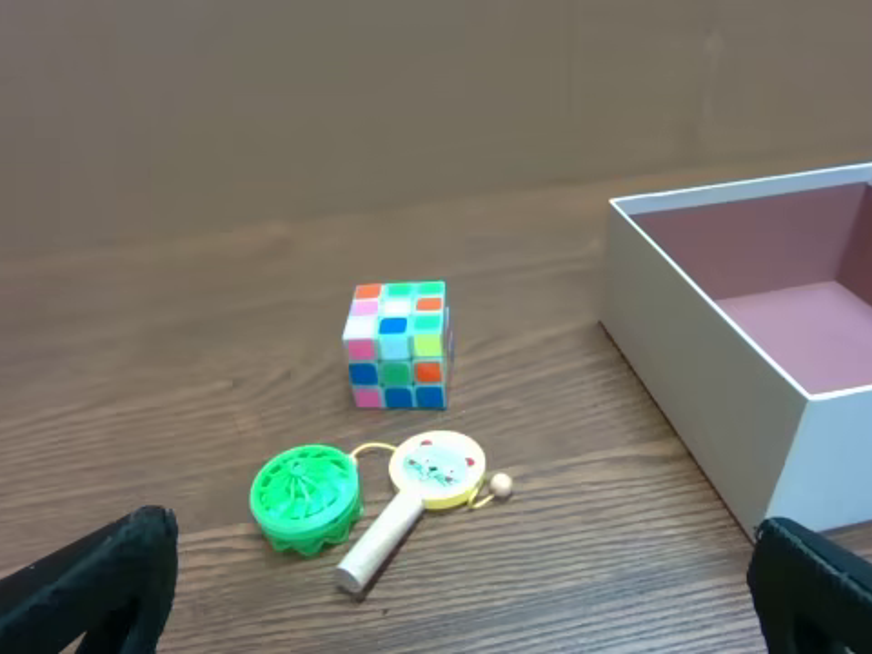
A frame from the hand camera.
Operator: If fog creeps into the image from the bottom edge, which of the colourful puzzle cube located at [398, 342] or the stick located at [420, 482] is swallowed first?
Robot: the stick
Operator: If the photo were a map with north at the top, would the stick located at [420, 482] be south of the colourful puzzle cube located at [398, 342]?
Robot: yes
